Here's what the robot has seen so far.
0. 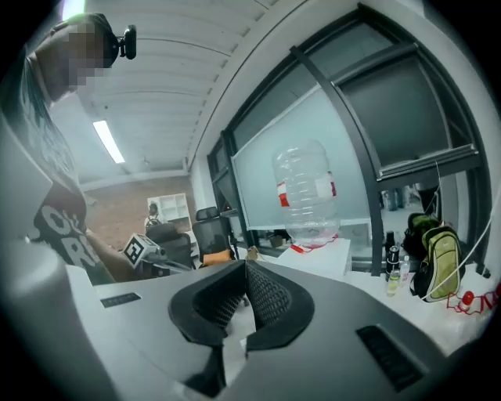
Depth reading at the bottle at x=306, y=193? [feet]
About 1.3 feet
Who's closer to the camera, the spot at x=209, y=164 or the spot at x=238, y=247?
The spot at x=238, y=247
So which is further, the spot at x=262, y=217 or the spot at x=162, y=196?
The spot at x=162, y=196
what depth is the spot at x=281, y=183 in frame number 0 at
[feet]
About 1.5 feet
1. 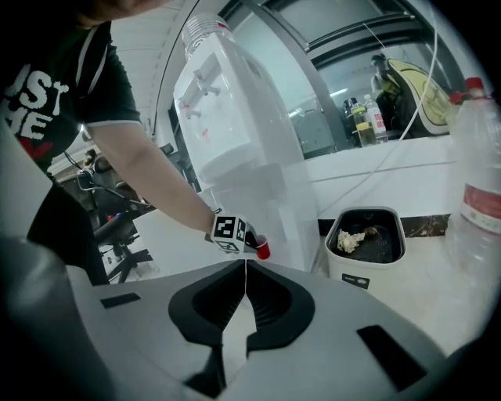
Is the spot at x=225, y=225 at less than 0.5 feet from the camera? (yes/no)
No
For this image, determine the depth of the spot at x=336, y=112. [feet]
About 1.6 feet
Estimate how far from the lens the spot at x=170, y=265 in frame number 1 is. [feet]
About 1.2 feet
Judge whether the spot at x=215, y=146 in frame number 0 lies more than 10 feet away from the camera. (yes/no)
No
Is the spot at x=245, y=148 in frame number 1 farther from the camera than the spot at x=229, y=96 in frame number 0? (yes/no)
No
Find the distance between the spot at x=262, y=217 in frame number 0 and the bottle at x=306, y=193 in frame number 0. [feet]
About 4.1 feet
